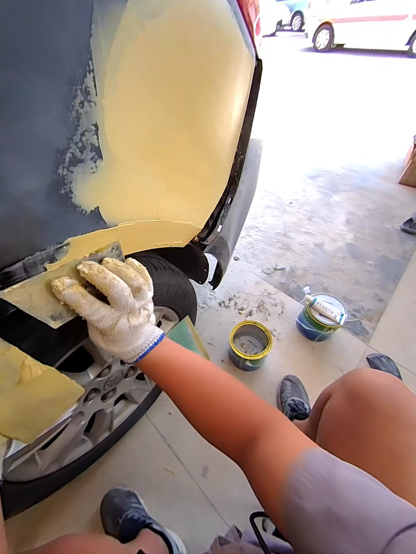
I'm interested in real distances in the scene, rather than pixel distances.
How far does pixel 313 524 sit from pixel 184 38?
2.056ft

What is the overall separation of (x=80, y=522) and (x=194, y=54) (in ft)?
3.805

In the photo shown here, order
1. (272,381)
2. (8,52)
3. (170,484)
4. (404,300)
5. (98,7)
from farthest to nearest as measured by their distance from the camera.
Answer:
(404,300)
(272,381)
(170,484)
(98,7)
(8,52)

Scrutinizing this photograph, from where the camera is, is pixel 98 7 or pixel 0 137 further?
pixel 98 7

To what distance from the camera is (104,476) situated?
2.157 feet

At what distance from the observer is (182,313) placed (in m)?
0.658

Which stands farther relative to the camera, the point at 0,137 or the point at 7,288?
the point at 7,288

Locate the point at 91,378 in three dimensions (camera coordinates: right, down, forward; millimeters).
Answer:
(-260, 228, 473)

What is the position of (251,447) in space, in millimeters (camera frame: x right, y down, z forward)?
(56, 220, 273)

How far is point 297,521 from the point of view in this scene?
0.672 ft

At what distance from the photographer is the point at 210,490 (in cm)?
64.9

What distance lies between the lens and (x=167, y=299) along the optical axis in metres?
0.544

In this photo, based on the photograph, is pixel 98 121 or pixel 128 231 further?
pixel 128 231

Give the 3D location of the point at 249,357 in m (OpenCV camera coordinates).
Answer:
(0.148, 0.290, 0.759)

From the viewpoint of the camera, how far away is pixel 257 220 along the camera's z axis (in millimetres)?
1448

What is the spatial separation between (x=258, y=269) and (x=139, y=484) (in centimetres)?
100.7

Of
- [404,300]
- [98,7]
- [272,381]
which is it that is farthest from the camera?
[404,300]

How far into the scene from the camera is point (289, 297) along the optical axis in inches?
41.63

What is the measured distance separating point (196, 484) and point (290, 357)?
1.784 feet

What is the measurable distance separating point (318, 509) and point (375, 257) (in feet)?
4.324

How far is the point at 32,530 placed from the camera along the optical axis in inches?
23.75

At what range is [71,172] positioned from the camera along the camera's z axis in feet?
0.748

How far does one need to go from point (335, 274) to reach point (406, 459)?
96.5 centimetres
